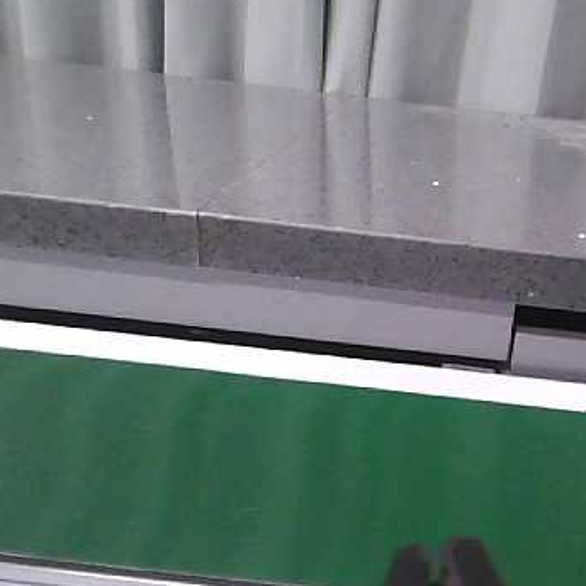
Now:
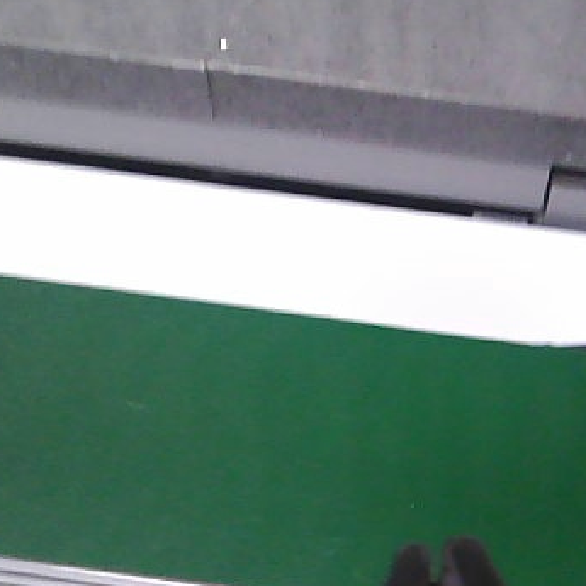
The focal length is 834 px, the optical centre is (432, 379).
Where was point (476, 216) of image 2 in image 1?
[445, 366]
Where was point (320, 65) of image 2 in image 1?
[301, 219]
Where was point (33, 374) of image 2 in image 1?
out of view
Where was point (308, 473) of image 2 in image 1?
[280, 488]
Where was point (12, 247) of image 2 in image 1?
out of view
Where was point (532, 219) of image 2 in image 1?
[499, 370]
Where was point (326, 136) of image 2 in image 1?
[304, 283]
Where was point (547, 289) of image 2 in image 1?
hidden
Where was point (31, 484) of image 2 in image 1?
out of view
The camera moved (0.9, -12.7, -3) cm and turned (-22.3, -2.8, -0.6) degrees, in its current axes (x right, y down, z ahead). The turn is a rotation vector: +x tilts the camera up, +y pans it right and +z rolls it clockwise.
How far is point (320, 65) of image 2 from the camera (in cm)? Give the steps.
Same point in image 1: (301, 219)
Lens distortion: small
With the camera's turn undone = (301, 219) rotated by (22.3, 2.8, 0.6) degrees = (328, -165)
Shift in y = -165 - 65 = -230 px
Pixels from centre = -165 - 379 = -544 px
Depth = (focal length * move down - pixels from centre * move ahead) / shift = (834 * (-12.7) - (-544) * (-3)) / (-230) = (-10591.8 - 1632) / (-230) = -12223.8 / (-230) = 53.1 cm
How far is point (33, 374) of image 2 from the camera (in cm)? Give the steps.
Same point in image 1: out of view, so can't triangulate
Depth by eye ~ 37.9 cm
